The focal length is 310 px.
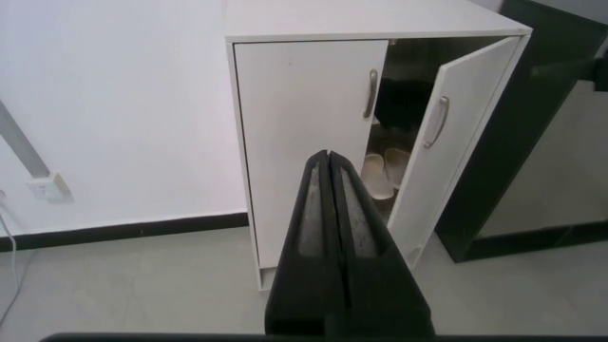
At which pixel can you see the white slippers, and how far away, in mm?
(380,171), 945 mm

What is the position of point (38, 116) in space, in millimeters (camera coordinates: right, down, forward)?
(-716, -159, 843)

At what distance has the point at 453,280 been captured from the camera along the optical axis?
1135 mm

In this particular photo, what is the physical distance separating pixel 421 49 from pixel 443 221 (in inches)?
25.86

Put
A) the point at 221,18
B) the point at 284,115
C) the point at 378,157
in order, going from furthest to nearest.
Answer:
the point at 378,157 > the point at 221,18 > the point at 284,115

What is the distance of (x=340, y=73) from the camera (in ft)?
1.85

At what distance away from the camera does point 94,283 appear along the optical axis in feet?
3.51

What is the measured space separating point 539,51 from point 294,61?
2.132 feet

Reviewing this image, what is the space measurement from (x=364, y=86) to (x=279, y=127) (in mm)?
180

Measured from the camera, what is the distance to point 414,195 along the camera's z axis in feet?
2.51

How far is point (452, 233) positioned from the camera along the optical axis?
45.98 inches

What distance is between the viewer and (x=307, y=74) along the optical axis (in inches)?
21.71

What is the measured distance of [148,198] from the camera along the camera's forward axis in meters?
1.09

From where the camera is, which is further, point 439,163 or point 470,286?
point 470,286

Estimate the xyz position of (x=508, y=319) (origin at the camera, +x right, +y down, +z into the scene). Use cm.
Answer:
(70.7, 49.5, 105.2)

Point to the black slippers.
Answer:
(404, 100)

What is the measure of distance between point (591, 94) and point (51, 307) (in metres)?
1.65

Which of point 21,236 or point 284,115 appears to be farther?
point 21,236

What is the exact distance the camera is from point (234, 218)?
3.977ft
